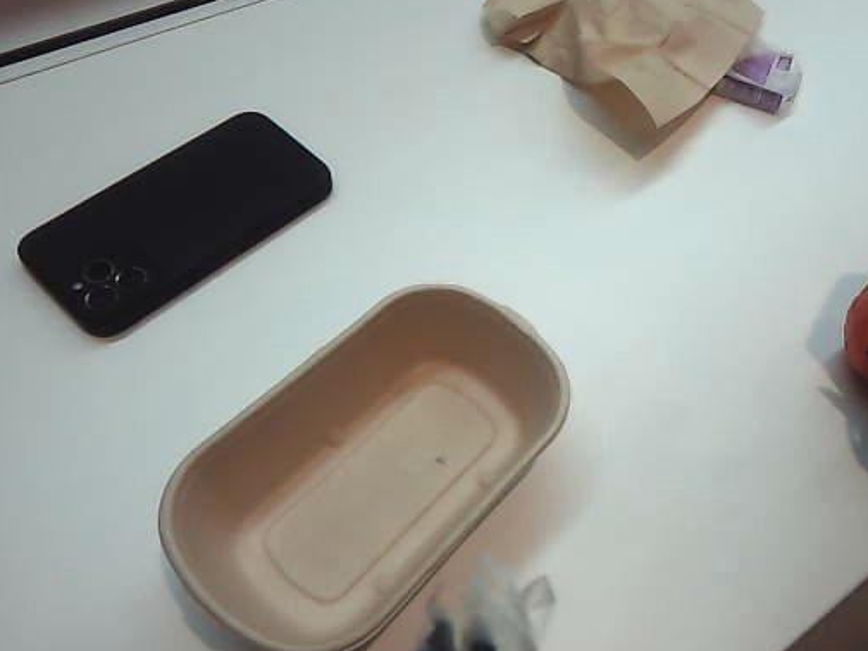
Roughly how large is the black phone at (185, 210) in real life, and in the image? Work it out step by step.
True size ~ 16.5 cm
Endpoints: (52, 297), (294, 140)
Size in pixels = sqrt((294 - 52)**2 + (297 - 140)**2) = 288 px
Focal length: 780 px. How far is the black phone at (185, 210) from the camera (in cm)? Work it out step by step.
Distance = focal length * true size / size in pixels = 780 * 16.5 / 288 = 44.7 cm
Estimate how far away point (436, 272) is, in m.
0.463
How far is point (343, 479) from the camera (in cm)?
38.9
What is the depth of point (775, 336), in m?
0.465
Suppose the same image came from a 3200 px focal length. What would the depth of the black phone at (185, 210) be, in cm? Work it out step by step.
Distance = focal length * true size / size in pixels = 3200 * 16.5 / 288 = 183.3 cm
